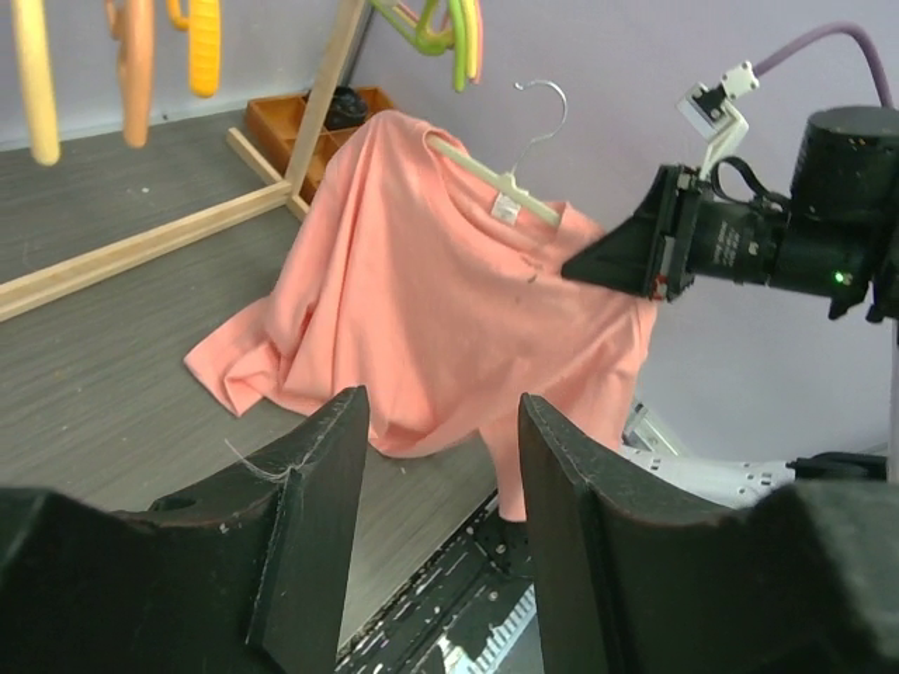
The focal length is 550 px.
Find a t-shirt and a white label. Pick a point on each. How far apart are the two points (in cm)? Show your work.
T-shirt: at (423, 301), depth ≈ 56.5 cm
White label: at (503, 209), depth ≈ 49.3 cm
Gap in the image plane ≈ 10.7 cm
Depth gap = 56.5 − 49.3 = 7.2 cm
Distance = √(gap in the image plane² + depth gap²) = √(10.7² + 7.2²) = 12.9 cm
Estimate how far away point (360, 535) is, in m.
0.615
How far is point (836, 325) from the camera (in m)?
0.693
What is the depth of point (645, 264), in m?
0.424
